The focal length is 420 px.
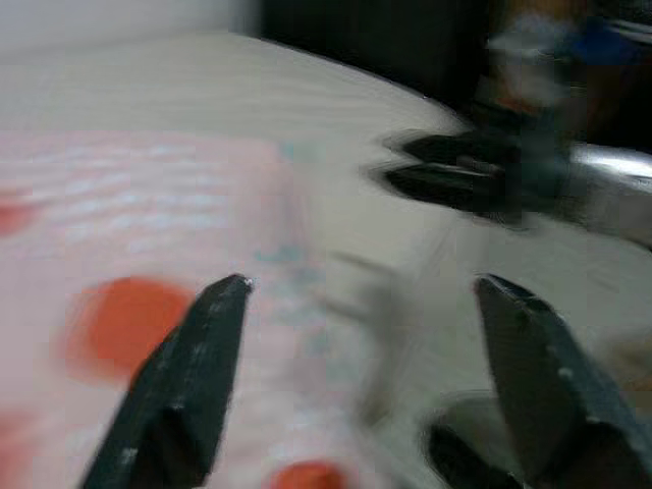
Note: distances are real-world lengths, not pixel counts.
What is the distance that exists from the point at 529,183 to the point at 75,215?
0.269 meters

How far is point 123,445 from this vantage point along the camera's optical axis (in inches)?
2.48

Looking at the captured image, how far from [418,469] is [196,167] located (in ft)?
0.738

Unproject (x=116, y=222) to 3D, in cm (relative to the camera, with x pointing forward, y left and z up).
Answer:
(23.5, 11.9, 1.2)

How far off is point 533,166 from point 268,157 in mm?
181

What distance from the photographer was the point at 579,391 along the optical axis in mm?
69

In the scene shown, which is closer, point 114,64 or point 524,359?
point 524,359

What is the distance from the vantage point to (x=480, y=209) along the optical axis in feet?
0.876

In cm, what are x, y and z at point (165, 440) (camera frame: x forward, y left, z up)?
(7.0, 2.7, -3.3)

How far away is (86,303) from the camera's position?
0.207 metres

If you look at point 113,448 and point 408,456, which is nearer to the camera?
point 113,448

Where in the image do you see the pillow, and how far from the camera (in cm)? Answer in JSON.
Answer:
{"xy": [122, 225], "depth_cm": 23.5}

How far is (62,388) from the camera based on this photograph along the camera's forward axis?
184mm

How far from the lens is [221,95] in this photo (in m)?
0.832

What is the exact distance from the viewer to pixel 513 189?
25.8 centimetres

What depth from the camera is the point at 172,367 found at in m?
0.074

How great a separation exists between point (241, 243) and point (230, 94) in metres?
0.684

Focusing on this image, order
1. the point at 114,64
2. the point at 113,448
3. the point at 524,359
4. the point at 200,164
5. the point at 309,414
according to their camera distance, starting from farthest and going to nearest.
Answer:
1. the point at 114,64
2. the point at 200,164
3. the point at 309,414
4. the point at 524,359
5. the point at 113,448
